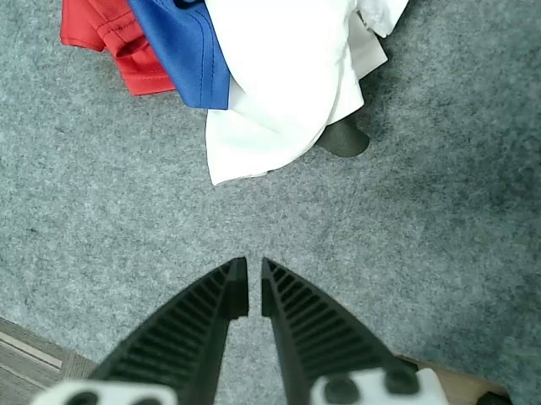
### Tell me the depth offset from the white shirt at pixel (288, 77) to pixel (412, 332).
1. 18.4 cm
2. 5.1 cm
3. 9.7 cm
4. 2.7 cm
2

### Say how far pixel (459, 179) is from pixel (442, 117).
1. 3.7 cm
2. 7.5 cm
3. 1.9 cm
1

### From the camera, how far is the dark scrap at pixel (342, 140)?
1. 35.9 cm
2. 18.9 cm
2

### Judging from the image, how far is pixel (193, 72) from the dark scrap at pixel (342, 140)?
1. 17.8 cm
2. 34.5 cm
3. 9.1 cm
3

### how far apart the blue shirt at pixel (182, 51) and the red shirt at pixel (114, 39)
1. 3.0 cm
2. 5.1 cm
2

### The blue shirt at pixel (182, 51) is how far from the camera?
1. 6.0 cm
2. 21.0 cm
3. 3.2 cm
4. 11.2 cm
2

### the depth at the red shirt at pixel (114, 39)?
1. 42.8 cm
2. 12.3 cm
3. 23.0 cm
4. 79.9 cm
3

### What is the distance between the camera and pixel (442, 117)?
1. 44.8 cm
2. 89.6 cm
3. 179.2 cm
4. 22.4 cm
4

